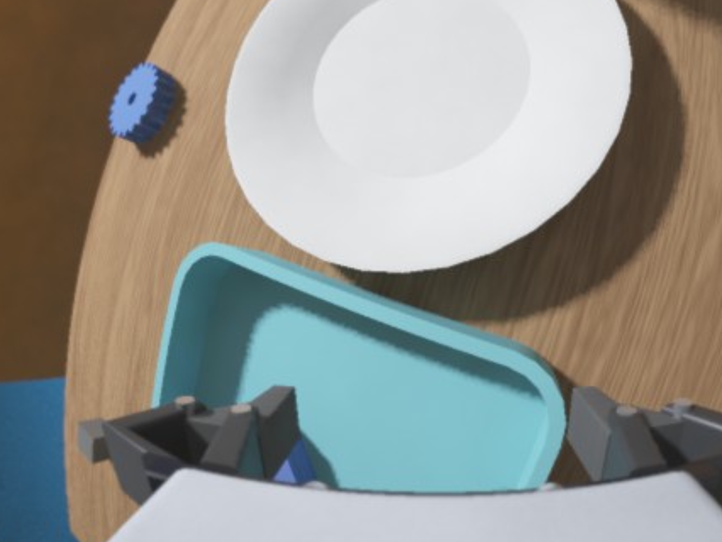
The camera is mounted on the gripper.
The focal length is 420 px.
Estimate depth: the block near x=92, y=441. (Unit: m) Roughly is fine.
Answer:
0.21
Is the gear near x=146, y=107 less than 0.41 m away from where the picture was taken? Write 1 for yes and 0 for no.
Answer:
1
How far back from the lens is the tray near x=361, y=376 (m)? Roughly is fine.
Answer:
0.16
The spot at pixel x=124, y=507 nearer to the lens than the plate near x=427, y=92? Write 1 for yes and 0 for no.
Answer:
0
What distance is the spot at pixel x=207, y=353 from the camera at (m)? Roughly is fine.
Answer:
0.19
